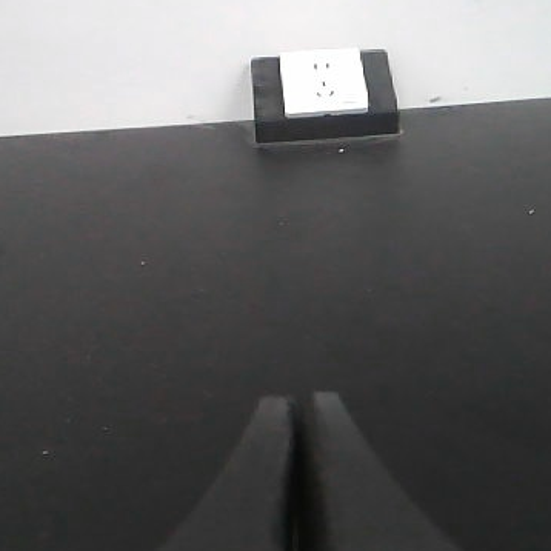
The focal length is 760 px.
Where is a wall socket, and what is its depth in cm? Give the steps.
Location: (325, 77)
Opposite edges: (282, 85), (365, 79)
Apparent span = sqrt((365 - 282)**2 + (85 - 79)**2) = 83 px
Real span ~ 8.5 cm
Distance = focal length * real span / apparent span = 760 * 8.5 / 83 = 77.8 cm
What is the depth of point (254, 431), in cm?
10.1
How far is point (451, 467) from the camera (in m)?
0.33
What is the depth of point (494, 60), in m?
0.83
